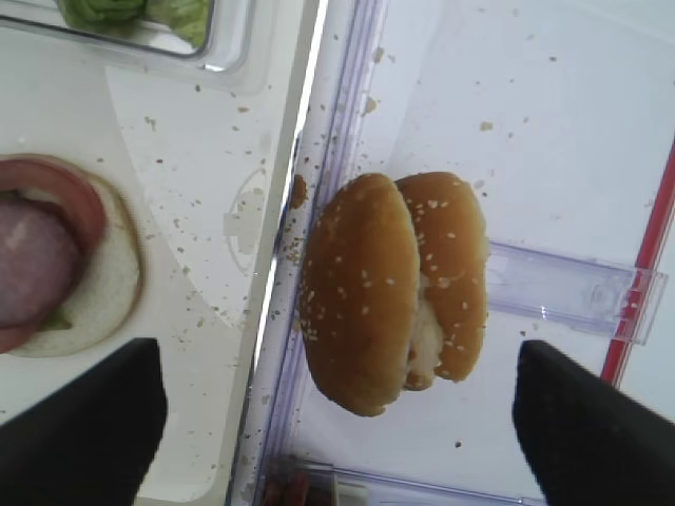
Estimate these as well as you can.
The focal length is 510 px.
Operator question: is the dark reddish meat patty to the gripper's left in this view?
Yes.

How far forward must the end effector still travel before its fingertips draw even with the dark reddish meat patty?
Roughly 9.7 cm.

